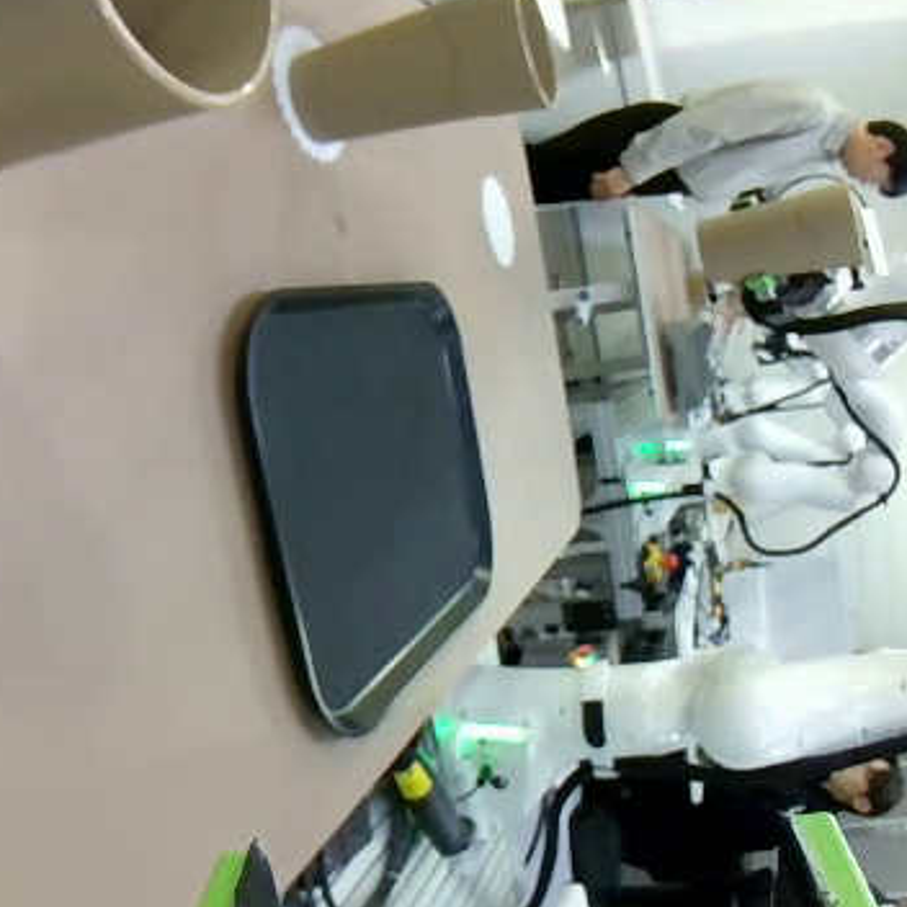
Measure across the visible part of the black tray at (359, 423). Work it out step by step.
Actual size ≈ 26.0 cm
Edges: (335, 290), (404, 681)
Size in pixels = sqrt((404 - 335)^2 + (681 - 290)^2) = 397 px
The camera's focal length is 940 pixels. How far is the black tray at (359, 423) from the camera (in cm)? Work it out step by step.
Distance from the camera = focal length * actual size / size in pixels = 940 * 26.0 / 397 = 61.6 cm
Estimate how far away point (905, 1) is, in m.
3.225
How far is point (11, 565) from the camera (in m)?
0.321
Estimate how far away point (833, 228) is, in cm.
85.1
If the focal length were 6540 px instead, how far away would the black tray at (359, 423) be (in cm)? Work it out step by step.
Distance from the camera = focal length * actual size / size in pixels = 6540 * 26.0 / 397 = 428.3 cm
